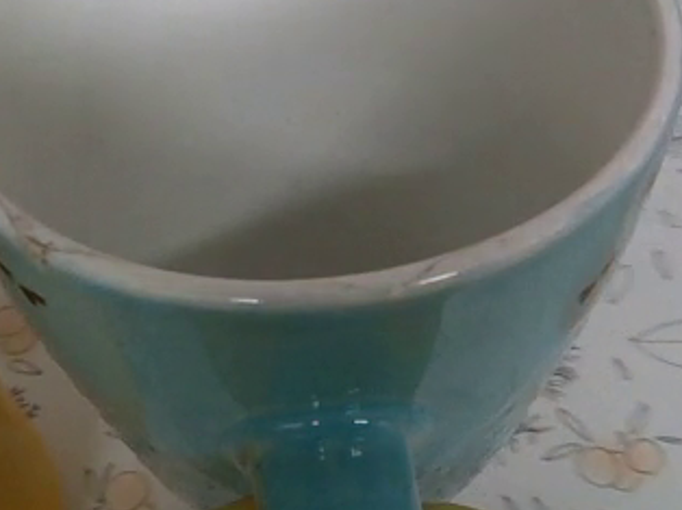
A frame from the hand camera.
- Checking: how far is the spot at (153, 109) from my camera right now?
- around 130 millimeters
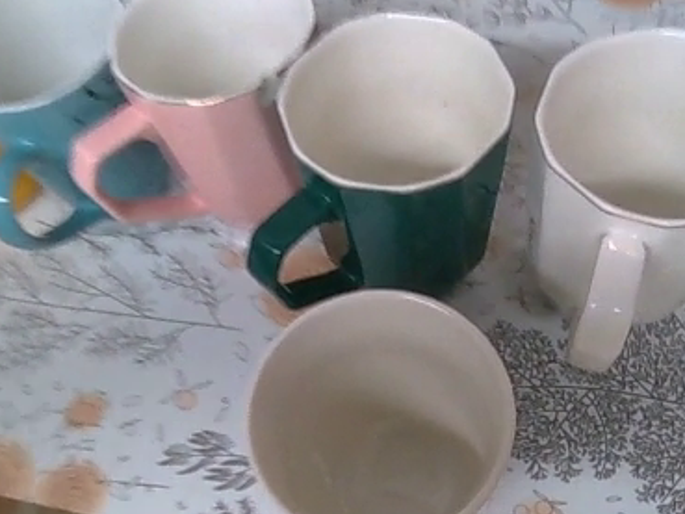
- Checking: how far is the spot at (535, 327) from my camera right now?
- around 329 millimeters
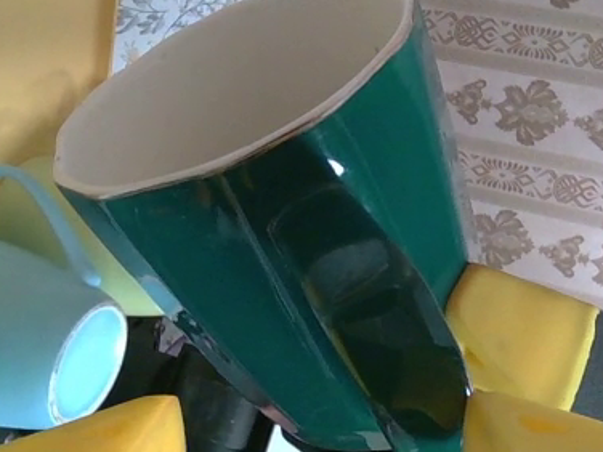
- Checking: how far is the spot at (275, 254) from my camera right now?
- around 111 millimeters
